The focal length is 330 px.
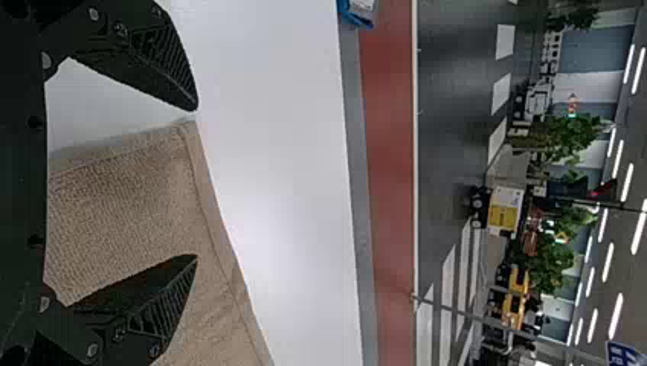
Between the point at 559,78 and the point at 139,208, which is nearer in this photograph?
the point at 139,208

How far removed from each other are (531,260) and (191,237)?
35.993ft

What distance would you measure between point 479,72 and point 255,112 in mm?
5271

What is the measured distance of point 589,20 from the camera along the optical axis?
10.65m

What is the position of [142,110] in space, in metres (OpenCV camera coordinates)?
(-0.118, -0.046, 0.214)

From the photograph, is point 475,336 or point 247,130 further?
point 475,336

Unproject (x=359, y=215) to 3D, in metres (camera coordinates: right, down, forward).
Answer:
(0.266, 0.254, 2.467)

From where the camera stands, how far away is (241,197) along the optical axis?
0.29 metres

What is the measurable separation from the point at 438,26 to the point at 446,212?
2185 mm

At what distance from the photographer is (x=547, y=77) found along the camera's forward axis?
11.68m

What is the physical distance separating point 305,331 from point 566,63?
47.396ft

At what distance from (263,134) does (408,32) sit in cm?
268.2

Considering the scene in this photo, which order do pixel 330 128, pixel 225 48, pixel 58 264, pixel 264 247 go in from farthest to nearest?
pixel 330 128 > pixel 264 247 > pixel 225 48 > pixel 58 264

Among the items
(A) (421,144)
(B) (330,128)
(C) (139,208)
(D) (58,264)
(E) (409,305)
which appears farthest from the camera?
(E) (409,305)

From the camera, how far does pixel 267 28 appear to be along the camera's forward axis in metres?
0.29

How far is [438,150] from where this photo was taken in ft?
11.71

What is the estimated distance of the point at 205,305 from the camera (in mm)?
268

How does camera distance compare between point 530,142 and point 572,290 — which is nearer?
point 530,142

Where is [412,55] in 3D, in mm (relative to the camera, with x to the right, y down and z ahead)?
(740, -1049, 2736)

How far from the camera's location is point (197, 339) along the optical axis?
26.6 cm

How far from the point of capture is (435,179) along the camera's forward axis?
3.63m

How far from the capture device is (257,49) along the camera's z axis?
0.926 ft

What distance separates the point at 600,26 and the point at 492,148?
8316 millimetres
